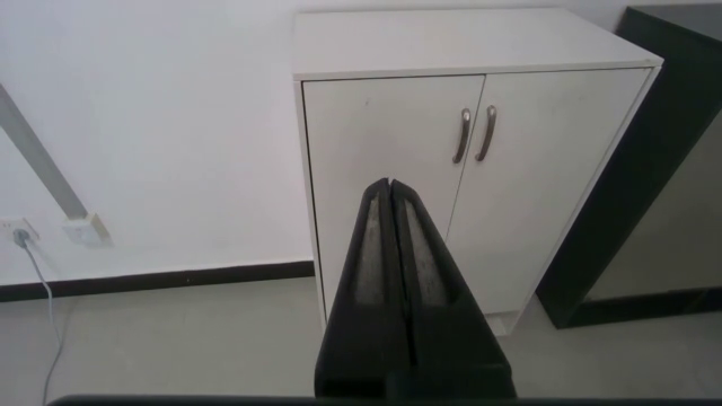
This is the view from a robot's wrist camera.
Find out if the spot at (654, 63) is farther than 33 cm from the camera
yes
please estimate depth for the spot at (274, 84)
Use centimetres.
about 69.8 cm
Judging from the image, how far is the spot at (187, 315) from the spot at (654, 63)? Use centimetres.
about 109.4 cm
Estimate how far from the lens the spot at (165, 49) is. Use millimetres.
about 641 mm
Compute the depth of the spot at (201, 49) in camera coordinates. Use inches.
about 25.5 in
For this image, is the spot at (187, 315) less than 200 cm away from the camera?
yes
